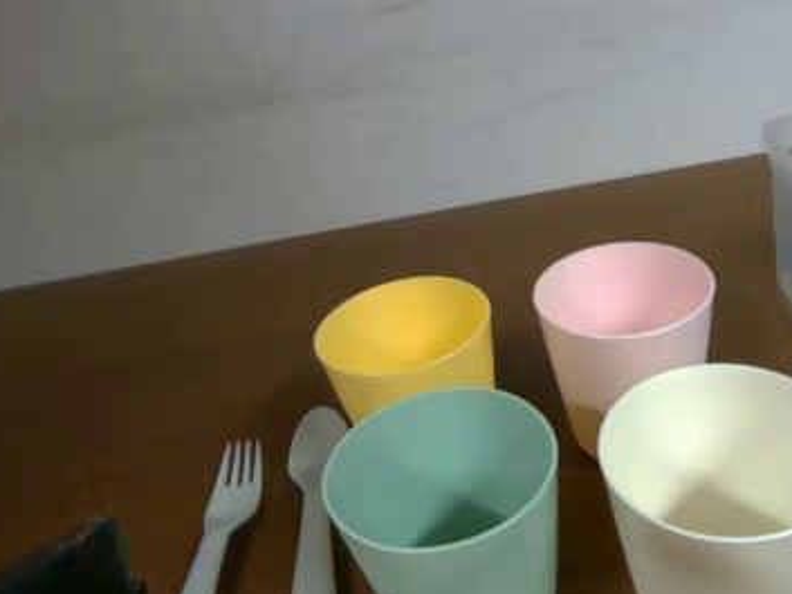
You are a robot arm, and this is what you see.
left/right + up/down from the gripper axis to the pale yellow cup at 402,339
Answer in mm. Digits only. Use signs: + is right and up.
(-43, -101)

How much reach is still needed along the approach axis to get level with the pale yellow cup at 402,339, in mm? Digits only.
236

